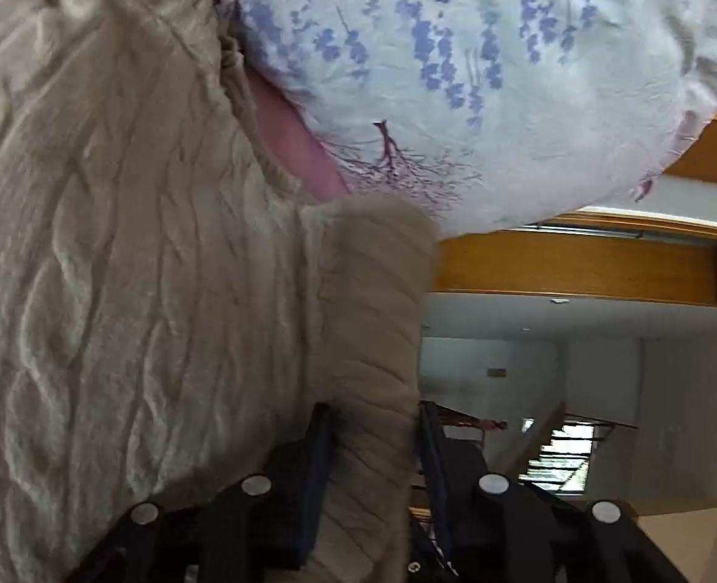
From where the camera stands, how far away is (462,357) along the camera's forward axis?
12.191ft

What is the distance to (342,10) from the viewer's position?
0.13 metres

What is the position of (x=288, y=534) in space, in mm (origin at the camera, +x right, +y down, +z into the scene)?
(-14, 46, 61)

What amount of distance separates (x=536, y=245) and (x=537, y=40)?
1621mm

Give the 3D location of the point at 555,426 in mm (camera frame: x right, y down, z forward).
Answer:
(1833, 1237, 2998)

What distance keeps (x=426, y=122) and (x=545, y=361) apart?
3568 mm

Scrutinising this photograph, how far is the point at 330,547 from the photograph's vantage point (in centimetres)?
8.4

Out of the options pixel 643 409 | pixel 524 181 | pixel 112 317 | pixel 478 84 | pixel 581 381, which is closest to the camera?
pixel 112 317

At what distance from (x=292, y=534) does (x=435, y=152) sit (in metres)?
0.21

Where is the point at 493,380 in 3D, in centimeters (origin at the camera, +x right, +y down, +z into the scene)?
(133.4, 87.0, 349.6)

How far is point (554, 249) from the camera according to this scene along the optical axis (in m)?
1.55

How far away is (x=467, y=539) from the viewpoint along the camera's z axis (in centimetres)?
5.8

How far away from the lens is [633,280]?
1355 millimetres

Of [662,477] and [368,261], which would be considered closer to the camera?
[368,261]

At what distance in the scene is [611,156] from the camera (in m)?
0.23

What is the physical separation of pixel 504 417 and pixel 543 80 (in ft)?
12.17

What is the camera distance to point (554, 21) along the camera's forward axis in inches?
5.15

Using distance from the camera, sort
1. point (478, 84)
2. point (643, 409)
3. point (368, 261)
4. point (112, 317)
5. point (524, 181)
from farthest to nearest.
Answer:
point (643, 409), point (524, 181), point (478, 84), point (368, 261), point (112, 317)

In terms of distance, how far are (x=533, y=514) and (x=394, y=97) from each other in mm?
184

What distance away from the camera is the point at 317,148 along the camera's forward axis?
0.24 metres

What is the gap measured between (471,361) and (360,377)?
12.358ft

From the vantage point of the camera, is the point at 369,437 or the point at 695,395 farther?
the point at 695,395

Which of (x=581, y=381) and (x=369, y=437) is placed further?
(x=581, y=381)
